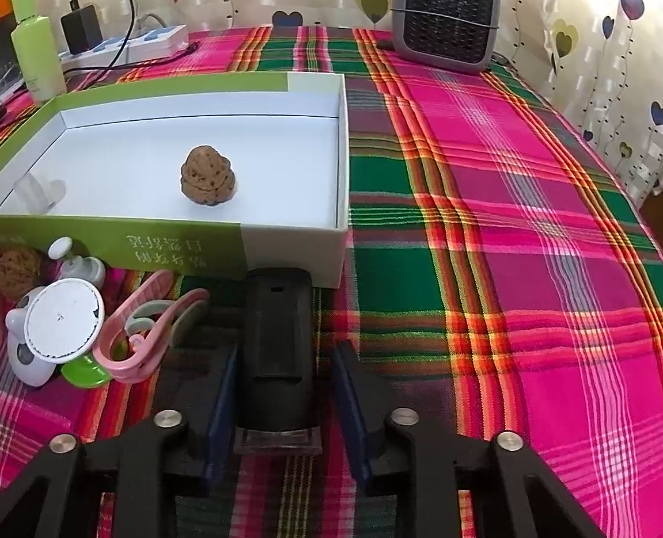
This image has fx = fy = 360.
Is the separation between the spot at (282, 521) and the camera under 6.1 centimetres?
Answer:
nope
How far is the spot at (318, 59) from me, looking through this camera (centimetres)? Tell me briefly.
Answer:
The range from the camera to the spot at (318, 59) is 32.9 centimetres.
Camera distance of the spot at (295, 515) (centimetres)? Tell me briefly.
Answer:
The camera sees the spot at (295, 515) at a depth of 9.4 centimetres.
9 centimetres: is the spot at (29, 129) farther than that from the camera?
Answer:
yep
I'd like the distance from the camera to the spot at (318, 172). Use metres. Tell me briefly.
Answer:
The distance from the camera to the spot at (318, 172) is 0.195 metres.
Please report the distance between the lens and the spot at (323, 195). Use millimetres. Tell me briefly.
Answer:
The estimated depth of the spot at (323, 195) from the camera is 183 millimetres.
